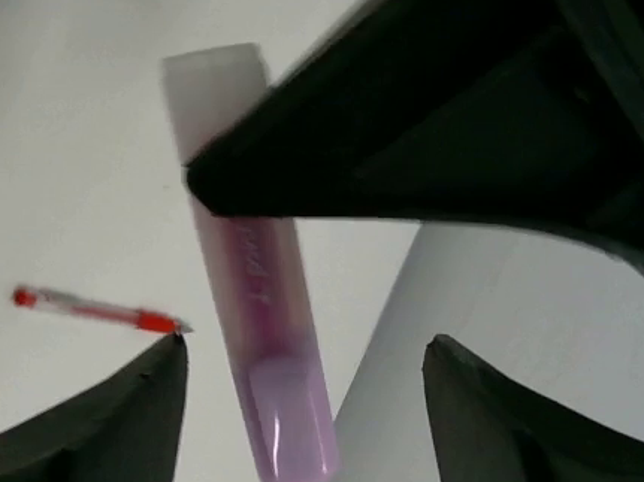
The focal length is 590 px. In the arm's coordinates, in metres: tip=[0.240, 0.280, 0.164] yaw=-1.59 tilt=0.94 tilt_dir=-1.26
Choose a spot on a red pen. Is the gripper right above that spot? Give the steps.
Red pen: at (42, 299)
Going straight down, the gripper lands at: (306, 346)
Gap right in the picture ≈ 0.018 m (measured parallel to the ground, though from here the point appears left of the landing spot)
Gap up in the picture ≈ -0.085 m (measured parallel to the ground, though from here the point appears above the landing spot)
Picture right, in the arm's axes = (cos(yaw), sin(yaw)) = (cos(-1.59), sin(-1.59)) = (-0.019, -1.000)
Picture up, in the arm's axes = (-sin(yaw), cos(yaw)) = (1.000, -0.019)
Move = gap right × picture right + gap up × picture up = 0.018 × (-0.019, -1.000) + (-0.085) × (1.000, -0.019) = (-0.085, -0.016) m
New position = tip + move = (0.240, 0.280) + (-0.085, -0.016) = (0.155, 0.264) m
Length of the move = √((-0.085)² + (-0.016)²) = 0.086 m
Lined up (within 0.02 m)? 0.086 ≥ 0.02, so no
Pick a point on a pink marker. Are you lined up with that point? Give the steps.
Pink marker: at (211, 85)
Going straight down, the gripper lands at: (306, 346)
Gap right in the picture ≈ -0.002 m
Gap up in the picture ≈ 0.062 m
Picture right, in the arm's axes = (cos(yaw), sin(yaw)) = (cos(-1.59), sin(-1.59)) = (-0.019, -1.000)
Picture up, in the arm's axes = (-sin(yaw), cos(yaw)) = (1.000, -0.019)
Move = gap right × picture right + gap up × picture up = -0.002 × (-0.019, -1.000) + 0.062 × (1.000, -0.019) = (0.062, 0.001) m
New position = tip + move = (0.240, 0.280) + (0.062, 0.001) = (0.302, 0.281) m
Length of the move = √(0.062² + 0.001²) = 0.062 m
Lined up (within 0.02 m)? 0.062 ≥ 0.02, so no
